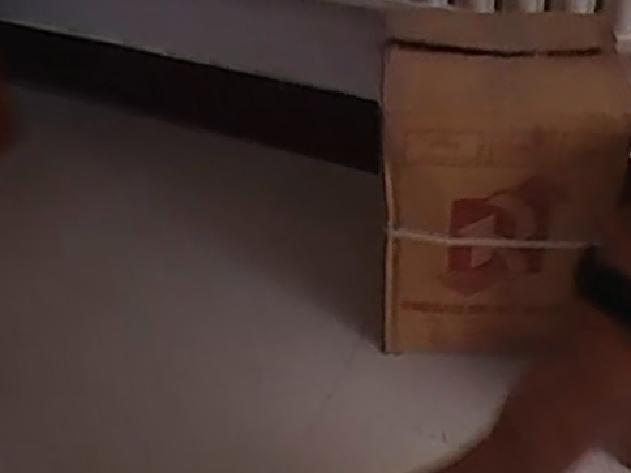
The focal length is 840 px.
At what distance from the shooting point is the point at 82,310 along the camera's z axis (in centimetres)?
193.4

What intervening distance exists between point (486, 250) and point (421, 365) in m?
0.33

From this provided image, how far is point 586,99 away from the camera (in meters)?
1.19

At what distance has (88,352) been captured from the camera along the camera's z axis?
1.99m

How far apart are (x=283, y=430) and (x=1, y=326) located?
2.196 feet

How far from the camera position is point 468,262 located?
1344 millimetres

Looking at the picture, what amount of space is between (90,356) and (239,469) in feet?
1.44

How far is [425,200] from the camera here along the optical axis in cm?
125.2

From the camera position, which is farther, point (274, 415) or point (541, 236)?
point (274, 415)

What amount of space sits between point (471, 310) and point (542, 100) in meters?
0.41

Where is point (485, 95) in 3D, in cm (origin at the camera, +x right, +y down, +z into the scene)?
(24.6, -20.4, 119.8)

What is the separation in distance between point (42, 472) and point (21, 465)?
47 millimetres

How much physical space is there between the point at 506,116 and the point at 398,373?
0.59m

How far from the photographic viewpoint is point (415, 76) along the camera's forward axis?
3.912 ft

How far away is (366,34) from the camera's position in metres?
1.57

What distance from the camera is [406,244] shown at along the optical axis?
4.369ft

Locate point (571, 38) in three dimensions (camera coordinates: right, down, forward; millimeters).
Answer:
(390, -302, 1256)

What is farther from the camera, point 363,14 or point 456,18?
point 363,14

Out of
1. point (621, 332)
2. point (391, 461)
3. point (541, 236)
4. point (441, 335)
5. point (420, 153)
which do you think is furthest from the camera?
point (391, 461)

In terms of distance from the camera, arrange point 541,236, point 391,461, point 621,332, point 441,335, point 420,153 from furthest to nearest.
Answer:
point 391,461 > point 441,335 > point 541,236 > point 420,153 > point 621,332

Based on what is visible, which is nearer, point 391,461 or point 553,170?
point 553,170

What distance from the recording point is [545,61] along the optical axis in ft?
4.05

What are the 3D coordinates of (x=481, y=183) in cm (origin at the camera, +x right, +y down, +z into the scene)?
(24.5, -7.9, 122.5)
